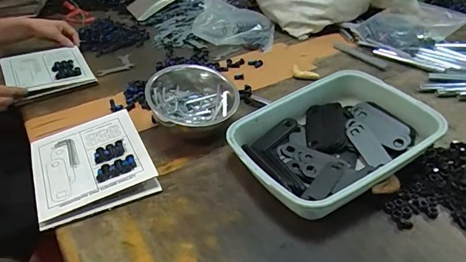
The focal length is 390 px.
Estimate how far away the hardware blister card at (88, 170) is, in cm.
67.4
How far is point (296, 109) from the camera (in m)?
0.621
